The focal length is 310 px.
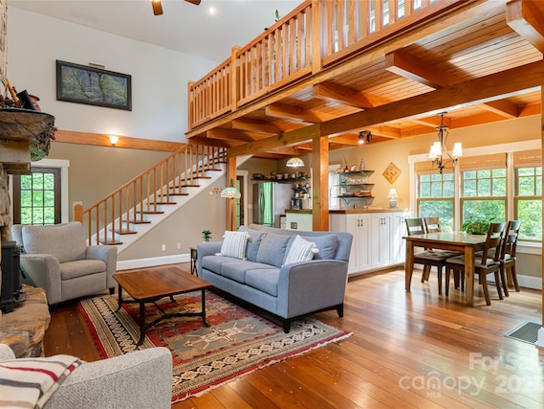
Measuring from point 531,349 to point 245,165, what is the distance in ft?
21.7

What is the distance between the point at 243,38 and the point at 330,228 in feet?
15.2

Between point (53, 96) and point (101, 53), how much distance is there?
1330mm

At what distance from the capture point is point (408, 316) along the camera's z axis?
342cm

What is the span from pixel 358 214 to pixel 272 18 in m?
4.12

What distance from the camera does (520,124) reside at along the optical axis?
4654 mm

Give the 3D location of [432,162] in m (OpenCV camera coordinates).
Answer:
(2.80, -0.74, 5.56)

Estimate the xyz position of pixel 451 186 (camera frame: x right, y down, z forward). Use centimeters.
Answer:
(309, -31, 548)

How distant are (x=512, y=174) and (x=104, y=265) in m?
5.94

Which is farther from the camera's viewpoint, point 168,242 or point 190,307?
point 168,242

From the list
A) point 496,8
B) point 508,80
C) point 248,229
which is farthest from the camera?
point 248,229

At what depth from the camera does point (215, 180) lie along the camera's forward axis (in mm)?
6701

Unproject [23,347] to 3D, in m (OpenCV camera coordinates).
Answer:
(-1.64, 0.94, 2.00)

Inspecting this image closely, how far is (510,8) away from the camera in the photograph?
2.09m

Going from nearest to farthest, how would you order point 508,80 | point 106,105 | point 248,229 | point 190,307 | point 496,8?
point 496,8, point 508,80, point 190,307, point 248,229, point 106,105

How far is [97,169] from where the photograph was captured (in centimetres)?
613

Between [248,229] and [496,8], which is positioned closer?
[496,8]

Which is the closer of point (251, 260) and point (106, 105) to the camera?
point (251, 260)

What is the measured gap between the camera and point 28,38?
545cm

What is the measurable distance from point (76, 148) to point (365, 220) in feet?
18.1

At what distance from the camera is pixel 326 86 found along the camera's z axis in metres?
3.41

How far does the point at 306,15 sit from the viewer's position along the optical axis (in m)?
3.58

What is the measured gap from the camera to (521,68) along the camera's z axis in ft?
9.22
